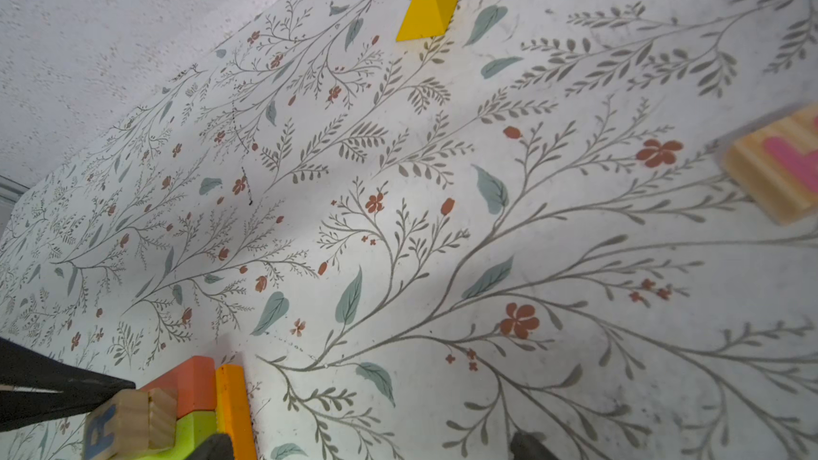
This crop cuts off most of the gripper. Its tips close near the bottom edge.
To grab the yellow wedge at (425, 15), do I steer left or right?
Right
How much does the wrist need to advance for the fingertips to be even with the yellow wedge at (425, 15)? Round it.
About 8in
